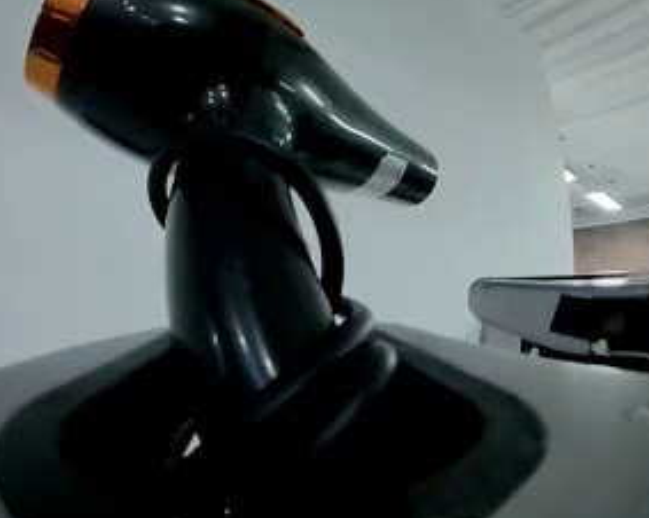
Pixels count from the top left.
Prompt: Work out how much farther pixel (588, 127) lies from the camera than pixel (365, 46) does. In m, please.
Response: 1.915

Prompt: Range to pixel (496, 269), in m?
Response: 1.186

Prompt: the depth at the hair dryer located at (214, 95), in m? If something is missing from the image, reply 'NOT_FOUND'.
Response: 0.107

